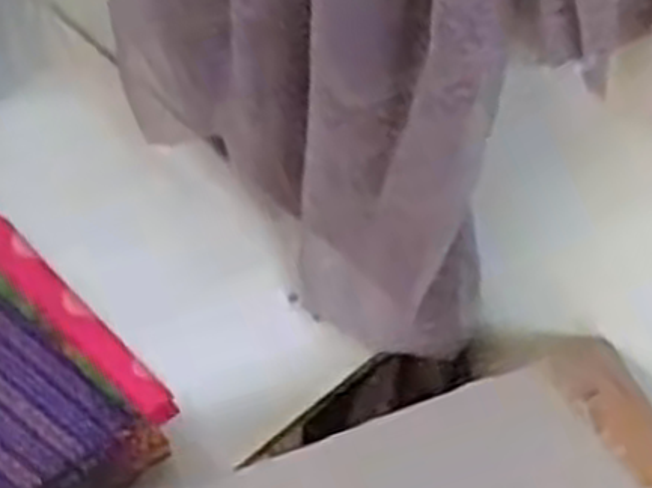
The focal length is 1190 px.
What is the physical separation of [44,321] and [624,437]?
16.39 inches

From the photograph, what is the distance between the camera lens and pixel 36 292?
89.9 centimetres

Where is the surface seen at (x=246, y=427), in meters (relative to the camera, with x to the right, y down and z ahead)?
(-0.060, 0.136, 0.880)

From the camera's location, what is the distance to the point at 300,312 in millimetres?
920

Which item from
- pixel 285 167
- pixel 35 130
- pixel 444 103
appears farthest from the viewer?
pixel 35 130

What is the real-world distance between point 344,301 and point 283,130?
14.6 cm

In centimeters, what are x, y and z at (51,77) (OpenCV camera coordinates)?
(-23.7, -14.4, 101.8)

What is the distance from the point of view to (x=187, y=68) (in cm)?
87.3

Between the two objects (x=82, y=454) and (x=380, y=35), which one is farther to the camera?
(x=82, y=454)

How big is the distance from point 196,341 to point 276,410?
89mm

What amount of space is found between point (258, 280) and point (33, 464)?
240 millimetres

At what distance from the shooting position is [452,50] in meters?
0.597

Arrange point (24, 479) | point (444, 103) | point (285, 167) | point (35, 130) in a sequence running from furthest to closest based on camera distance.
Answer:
point (35, 130) > point (285, 167) > point (24, 479) > point (444, 103)

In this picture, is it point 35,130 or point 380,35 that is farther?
point 35,130

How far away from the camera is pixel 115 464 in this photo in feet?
2.552

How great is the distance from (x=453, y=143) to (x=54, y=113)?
44.5cm

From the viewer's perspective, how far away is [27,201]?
3.124ft

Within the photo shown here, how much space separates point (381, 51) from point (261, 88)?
0.166 meters

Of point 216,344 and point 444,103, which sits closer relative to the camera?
point 444,103

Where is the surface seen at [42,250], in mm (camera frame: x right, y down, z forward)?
(-228, 5, 946)

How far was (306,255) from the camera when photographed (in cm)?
92.2

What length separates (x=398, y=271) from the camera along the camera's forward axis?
2.560ft

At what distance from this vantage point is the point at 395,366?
0.866m
